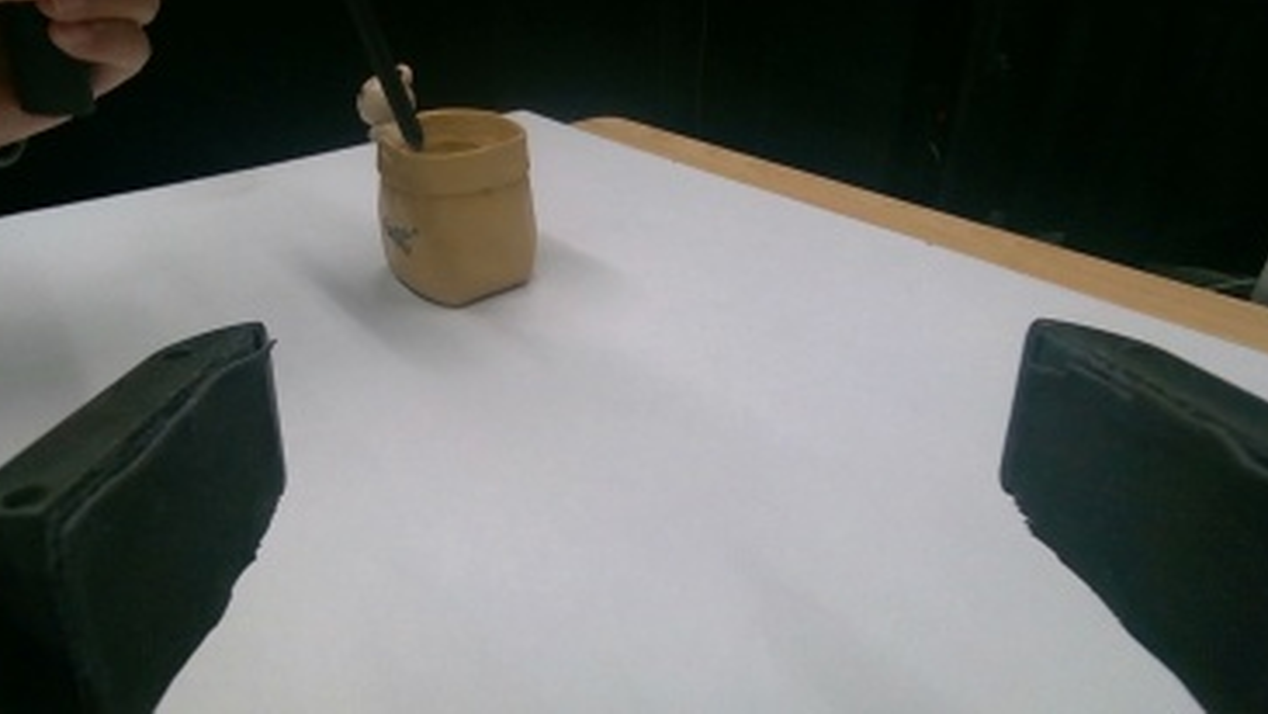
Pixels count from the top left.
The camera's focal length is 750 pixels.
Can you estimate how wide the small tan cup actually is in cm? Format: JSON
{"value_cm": 7.4}
